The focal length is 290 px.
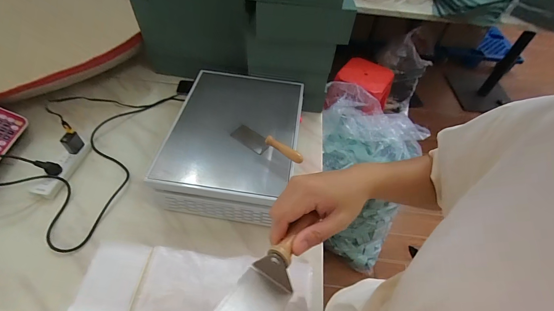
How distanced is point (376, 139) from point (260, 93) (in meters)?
0.536

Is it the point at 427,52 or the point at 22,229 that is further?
the point at 427,52

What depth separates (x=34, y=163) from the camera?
719 millimetres

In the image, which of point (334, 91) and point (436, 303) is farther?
point (334, 91)

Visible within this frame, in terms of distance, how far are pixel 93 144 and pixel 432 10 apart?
5.653 ft

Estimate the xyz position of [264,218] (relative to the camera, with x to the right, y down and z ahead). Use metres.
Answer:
(-0.028, 0.148, 0.665)

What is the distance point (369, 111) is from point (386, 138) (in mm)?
419

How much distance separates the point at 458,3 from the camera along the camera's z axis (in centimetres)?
150.8

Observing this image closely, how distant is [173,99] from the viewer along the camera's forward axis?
3.067ft

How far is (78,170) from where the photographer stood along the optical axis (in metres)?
0.758

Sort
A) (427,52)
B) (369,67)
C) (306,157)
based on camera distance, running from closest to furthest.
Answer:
(306,157), (369,67), (427,52)

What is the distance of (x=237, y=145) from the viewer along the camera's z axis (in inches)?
27.24

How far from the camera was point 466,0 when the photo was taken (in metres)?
1.505

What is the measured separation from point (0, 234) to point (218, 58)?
74.3 centimetres

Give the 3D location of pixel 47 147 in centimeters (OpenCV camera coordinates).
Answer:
(-64.1, -2.3, 79.9)

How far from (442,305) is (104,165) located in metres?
0.821

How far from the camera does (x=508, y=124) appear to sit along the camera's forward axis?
0.257m

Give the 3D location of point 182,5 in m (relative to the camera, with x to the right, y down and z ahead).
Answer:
(-0.264, -0.422, 0.802)

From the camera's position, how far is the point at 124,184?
0.753 m

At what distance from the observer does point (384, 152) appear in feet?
3.770

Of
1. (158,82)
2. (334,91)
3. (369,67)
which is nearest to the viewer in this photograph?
(158,82)

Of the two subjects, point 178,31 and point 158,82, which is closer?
point 178,31

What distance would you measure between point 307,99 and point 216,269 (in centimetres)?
55.1
